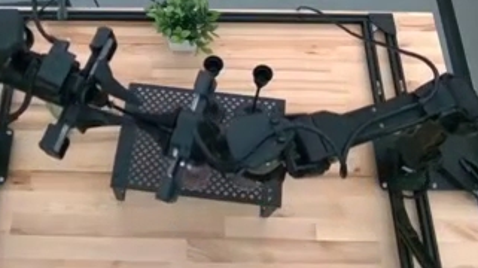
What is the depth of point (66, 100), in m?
0.612
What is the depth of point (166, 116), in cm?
64.2
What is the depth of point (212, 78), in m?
0.634
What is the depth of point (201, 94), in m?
0.626
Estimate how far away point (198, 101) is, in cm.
65.0
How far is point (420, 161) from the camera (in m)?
0.882
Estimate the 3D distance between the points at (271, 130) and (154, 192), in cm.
17.7
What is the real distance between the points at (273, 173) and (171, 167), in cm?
13.4
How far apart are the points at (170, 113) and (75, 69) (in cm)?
13.8
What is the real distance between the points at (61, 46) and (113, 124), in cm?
12.3
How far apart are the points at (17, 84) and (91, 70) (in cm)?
9.9
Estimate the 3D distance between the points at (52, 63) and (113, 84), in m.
0.090
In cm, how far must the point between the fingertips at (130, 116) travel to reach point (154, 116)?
3.9
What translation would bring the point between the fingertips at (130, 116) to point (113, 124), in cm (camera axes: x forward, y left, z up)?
-4.7, 1.6, -0.7
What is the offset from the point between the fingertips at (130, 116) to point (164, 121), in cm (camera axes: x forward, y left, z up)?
-2.6, -4.9, -0.4
